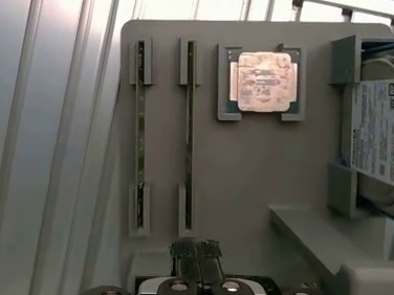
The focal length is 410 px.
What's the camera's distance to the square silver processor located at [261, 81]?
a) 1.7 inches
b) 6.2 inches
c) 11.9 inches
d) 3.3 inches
c)
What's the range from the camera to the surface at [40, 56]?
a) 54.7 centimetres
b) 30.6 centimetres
b)
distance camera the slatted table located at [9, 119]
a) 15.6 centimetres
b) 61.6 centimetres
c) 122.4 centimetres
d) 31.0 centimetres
d)
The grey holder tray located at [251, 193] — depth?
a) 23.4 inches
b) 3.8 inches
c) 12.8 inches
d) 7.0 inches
c)
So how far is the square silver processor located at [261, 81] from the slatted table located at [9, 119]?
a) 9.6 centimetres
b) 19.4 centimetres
b)
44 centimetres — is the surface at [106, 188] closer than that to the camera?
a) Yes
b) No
a)
